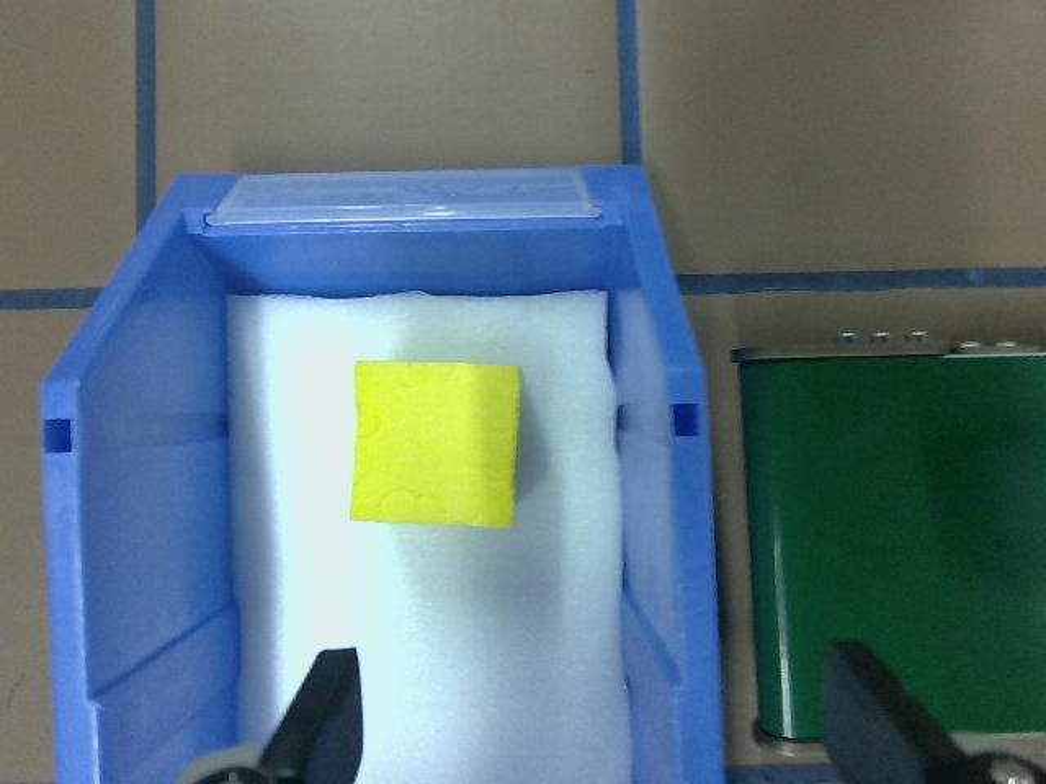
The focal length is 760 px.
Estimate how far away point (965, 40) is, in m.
0.36
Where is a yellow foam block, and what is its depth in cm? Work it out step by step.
Pixel: (437, 423)
Endpoints: (357, 439), (515, 446)
Span in the image = sqrt((515 - 357)^2 + (446 - 439)^2) = 158 px
True span ≈ 5.7 cm
Depth = focal length * true span / span in the image = 760 * 5.7 / 158 = 27.4 cm
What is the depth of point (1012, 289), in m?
0.36
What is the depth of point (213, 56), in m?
0.37
